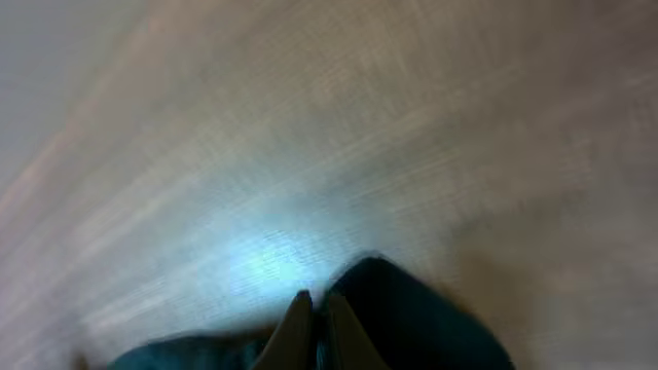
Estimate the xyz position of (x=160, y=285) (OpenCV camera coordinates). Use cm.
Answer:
(-13.3, 8.1, 26.7)

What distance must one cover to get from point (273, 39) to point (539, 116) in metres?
0.163

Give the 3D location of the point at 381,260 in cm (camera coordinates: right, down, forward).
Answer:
(2.8, 3.9, 16.9)

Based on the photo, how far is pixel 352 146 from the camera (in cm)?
18.3

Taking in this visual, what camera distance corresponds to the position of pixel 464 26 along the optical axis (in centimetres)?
15.6

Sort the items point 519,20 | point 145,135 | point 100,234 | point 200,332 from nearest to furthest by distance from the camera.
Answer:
1. point 519,20
2. point 200,332
3. point 145,135
4. point 100,234

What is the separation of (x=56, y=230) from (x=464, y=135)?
0.446 metres

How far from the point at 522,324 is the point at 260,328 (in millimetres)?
145

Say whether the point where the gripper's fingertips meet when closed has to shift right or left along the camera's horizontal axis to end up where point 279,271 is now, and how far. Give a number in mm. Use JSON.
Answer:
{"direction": "left", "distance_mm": 28}

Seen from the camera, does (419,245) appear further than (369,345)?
Yes

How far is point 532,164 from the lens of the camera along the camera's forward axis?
137 mm

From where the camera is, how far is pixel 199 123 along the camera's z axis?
0.254 meters

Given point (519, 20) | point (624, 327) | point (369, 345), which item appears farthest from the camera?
point (519, 20)

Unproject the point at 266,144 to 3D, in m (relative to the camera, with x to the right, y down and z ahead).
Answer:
(-0.038, -0.026, 0.216)

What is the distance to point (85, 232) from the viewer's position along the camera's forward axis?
0.342 meters

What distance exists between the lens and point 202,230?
0.244m

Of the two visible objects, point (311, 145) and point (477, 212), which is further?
point (311, 145)

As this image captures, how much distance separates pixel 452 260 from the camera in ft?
0.495

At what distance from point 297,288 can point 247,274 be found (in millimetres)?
41

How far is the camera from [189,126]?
10.27 inches

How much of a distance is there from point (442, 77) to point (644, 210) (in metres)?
0.093

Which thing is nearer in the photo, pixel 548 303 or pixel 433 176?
pixel 548 303

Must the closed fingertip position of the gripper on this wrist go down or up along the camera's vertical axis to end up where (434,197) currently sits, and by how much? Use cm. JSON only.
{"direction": "up", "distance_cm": 2.8}

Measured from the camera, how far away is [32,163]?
1.425 ft

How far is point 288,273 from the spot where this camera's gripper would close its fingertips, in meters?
0.109

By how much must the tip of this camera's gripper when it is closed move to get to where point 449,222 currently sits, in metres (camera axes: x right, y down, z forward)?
(0.057, -0.017, 0.058)

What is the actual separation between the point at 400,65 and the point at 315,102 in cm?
5.4
